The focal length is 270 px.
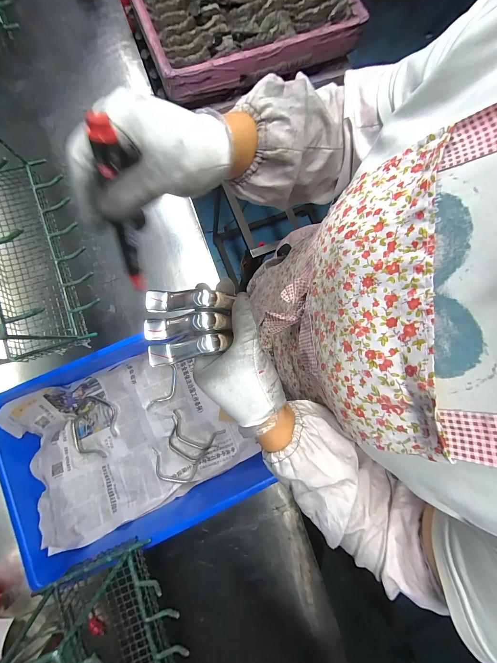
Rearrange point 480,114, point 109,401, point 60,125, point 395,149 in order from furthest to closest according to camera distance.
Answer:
1. point 60,125
2. point 109,401
3. point 395,149
4. point 480,114

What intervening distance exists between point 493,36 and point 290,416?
290 mm

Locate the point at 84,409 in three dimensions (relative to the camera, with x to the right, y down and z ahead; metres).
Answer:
(-0.382, 0.177, 0.611)

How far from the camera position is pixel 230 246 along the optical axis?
132.3cm

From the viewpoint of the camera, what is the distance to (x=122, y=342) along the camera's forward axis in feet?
1.663

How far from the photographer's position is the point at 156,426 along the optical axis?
0.610 meters

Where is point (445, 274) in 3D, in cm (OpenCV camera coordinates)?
(11.7, -3.5, 16.2)

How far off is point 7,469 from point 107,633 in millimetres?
313

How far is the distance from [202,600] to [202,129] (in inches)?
35.79

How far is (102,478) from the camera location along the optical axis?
587mm

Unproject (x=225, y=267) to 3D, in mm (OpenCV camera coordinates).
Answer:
(-124, -331, 1331)

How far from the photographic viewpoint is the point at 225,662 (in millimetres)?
643

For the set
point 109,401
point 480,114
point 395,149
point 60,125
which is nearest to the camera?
point 480,114

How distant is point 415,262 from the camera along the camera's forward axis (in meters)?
0.164

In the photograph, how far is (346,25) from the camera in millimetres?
612

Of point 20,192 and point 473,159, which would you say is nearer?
point 473,159

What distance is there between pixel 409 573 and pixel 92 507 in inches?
23.07

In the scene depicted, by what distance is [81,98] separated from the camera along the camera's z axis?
745 mm

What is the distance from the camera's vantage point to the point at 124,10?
0.763 metres

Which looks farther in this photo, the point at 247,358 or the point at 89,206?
the point at 247,358

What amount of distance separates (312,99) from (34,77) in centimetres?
99.6

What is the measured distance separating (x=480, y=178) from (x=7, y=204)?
2.087ft

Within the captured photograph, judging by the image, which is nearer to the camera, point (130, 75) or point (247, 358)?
point (247, 358)
